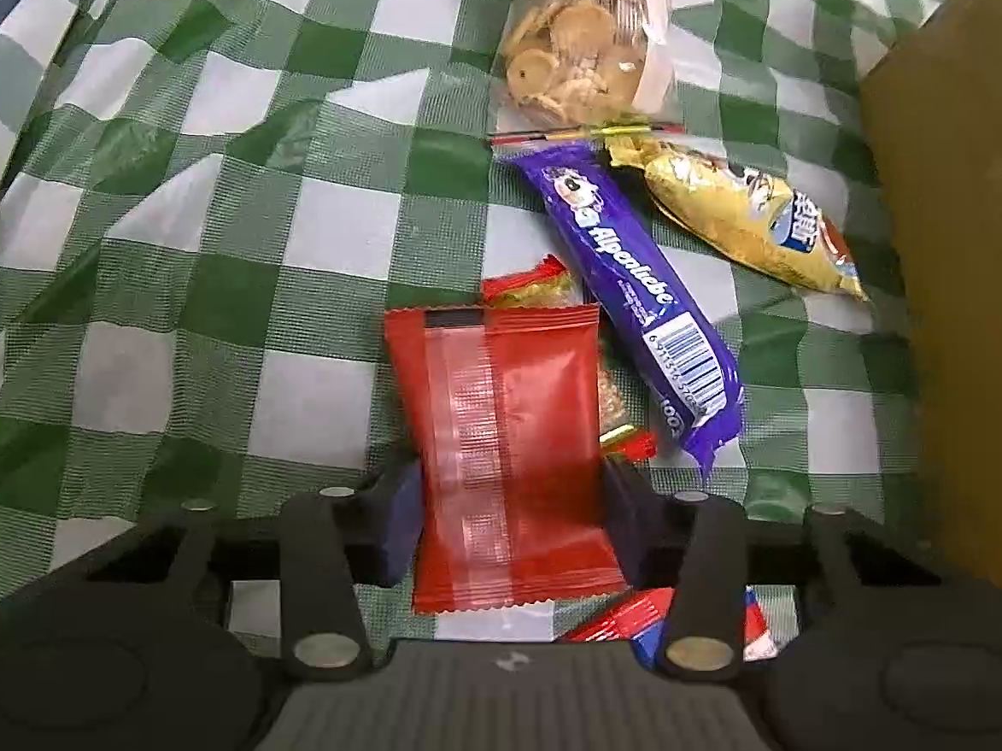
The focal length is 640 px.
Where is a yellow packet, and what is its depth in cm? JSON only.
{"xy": [749, 229], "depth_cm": 21.6}
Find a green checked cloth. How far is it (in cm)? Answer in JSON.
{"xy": [194, 255], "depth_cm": 17.4}
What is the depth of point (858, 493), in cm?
19.8
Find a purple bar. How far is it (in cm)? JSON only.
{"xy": [638, 297], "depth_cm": 18.8}
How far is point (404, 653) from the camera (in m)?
0.06
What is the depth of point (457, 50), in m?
0.23
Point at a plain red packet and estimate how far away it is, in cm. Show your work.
Location: (510, 451)
Endpoints: (491, 309), (517, 605)
Apparent size = sqrt((517 - 491)^2 + (605 - 309)^2) = 297 px
Physical size ≈ 7.4 cm
Depth = focal length * physical size / apparent size = 640 * 7.4 / 297 = 15.9 cm
